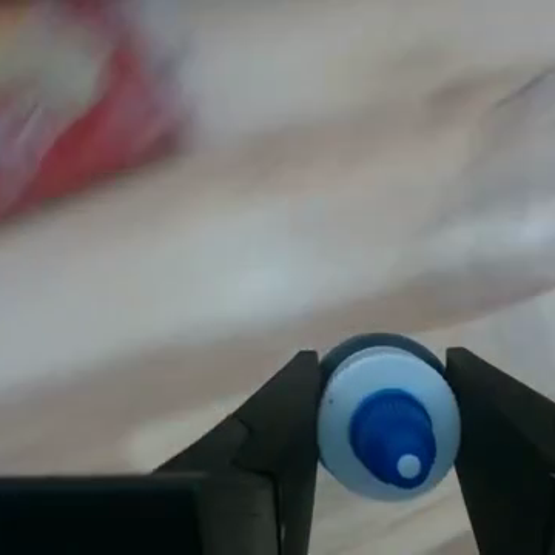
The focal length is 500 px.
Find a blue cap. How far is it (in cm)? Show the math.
Location: (393, 444)
Edges: (353, 416), (434, 457)
Size in pixels = √((434 - 353)² + (457 - 416)²) = 91 px
Real size ≈ 1.5 cm
Distance from the camera = focal length × real size / size in pixels = 500 × 1.5 / 91 = 8.2 cm
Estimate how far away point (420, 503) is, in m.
0.248
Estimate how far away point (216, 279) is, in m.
0.252
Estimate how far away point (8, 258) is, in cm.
23.6
